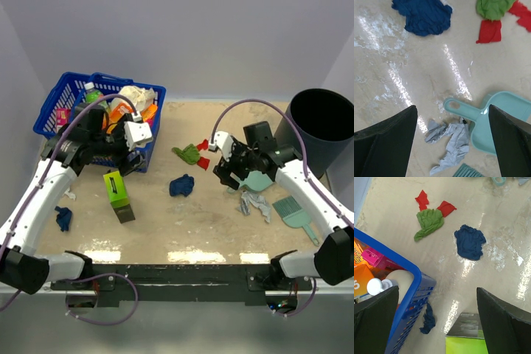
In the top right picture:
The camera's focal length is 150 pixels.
1. So is the teal dustpan at x=512, y=106 left of the fingers, or right of them?
right
2. Distance, please: fingertips to the grey paper at x=454, y=144. In inches, please. A rough figure will do.
8 inches
3. Along the approach axis only, how far from the fingertips to the teal dustpan at x=512, y=106 in inches? A rough figure will do.
4 inches
